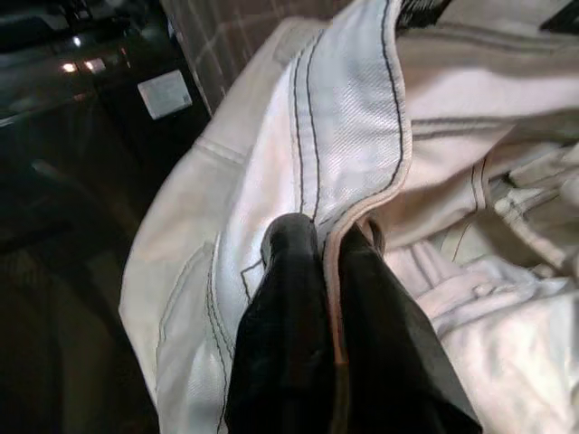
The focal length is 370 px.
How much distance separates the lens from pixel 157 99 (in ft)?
1.42

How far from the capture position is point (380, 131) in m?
0.10

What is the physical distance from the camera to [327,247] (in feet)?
0.26

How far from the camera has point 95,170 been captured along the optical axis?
1.424 feet

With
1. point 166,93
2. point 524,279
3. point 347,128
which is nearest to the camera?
point 347,128

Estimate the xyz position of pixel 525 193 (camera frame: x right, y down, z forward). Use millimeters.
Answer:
(94, -8, 145)

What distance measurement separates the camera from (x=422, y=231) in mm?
136

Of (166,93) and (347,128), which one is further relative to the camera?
(166,93)

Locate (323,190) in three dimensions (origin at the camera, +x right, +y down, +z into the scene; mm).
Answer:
(10, -7, 108)

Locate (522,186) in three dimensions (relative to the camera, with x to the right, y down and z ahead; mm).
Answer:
(93, -10, 145)

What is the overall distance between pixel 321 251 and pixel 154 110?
41.4cm

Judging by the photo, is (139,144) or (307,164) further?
(139,144)

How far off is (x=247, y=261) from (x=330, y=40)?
0.229 ft

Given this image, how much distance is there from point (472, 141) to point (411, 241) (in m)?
0.04

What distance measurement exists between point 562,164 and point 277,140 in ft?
0.33

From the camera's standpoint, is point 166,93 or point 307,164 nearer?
point 307,164

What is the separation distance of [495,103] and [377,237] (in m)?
0.05

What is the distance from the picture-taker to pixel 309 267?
0.230 ft

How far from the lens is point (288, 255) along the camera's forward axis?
2.85 inches

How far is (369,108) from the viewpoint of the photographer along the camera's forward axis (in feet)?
0.33

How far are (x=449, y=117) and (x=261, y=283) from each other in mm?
76

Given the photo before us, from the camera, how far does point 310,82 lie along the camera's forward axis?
113mm

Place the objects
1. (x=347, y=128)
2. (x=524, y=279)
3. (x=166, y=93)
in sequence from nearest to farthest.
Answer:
(x=347, y=128) → (x=524, y=279) → (x=166, y=93)
